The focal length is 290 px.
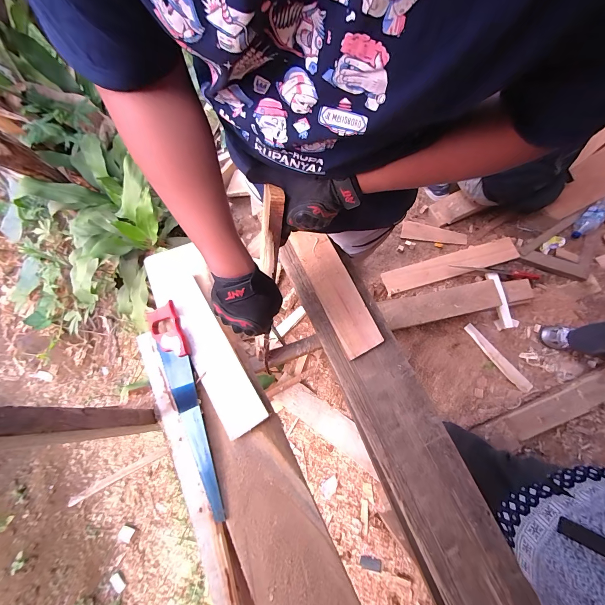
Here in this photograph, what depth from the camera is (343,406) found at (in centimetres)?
124.5

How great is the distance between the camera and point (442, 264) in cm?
136.9

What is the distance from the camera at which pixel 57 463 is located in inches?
71.74

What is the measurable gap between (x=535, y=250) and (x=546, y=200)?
267 mm

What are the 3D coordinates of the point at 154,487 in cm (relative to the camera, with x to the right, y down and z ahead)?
(-88.5, 111.0, 174.9)

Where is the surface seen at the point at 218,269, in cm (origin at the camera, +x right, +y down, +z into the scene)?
(-11.0, -4.3, 38.4)

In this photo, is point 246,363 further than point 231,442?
Yes

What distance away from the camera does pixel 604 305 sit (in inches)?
51.35

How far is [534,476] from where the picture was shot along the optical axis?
62.3 centimetres

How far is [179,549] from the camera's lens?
1.619 m

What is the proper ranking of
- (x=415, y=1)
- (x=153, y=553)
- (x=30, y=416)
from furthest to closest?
(x=153, y=553) > (x=30, y=416) > (x=415, y=1)

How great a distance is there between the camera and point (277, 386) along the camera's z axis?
126.1cm

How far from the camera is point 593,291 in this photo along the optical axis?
1282mm

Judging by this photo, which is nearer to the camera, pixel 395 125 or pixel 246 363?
pixel 395 125

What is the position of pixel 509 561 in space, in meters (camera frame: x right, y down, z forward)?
(0.380, 0.476, 0.536)

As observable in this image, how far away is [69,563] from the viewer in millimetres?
1640

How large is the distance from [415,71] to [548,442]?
1.469 m

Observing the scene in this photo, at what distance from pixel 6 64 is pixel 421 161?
1541 mm

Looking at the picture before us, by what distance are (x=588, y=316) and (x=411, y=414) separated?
4.118 ft

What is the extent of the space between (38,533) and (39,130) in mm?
2100

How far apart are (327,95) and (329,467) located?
1371 mm

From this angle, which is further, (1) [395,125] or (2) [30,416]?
(2) [30,416]

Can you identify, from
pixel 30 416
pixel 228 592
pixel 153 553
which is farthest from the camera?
pixel 153 553
